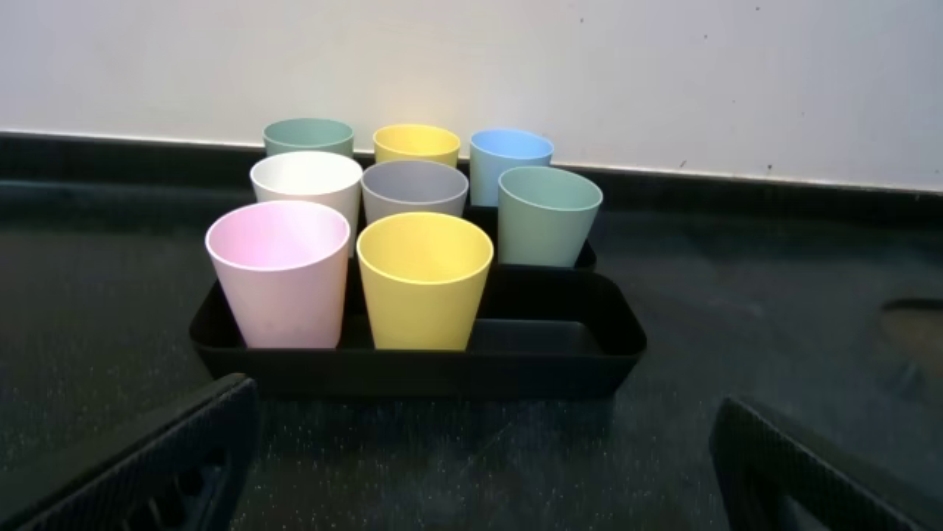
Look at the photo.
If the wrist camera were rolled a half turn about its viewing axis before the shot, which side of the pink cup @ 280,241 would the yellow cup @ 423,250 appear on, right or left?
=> Left
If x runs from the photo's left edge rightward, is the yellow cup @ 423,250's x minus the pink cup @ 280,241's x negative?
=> No
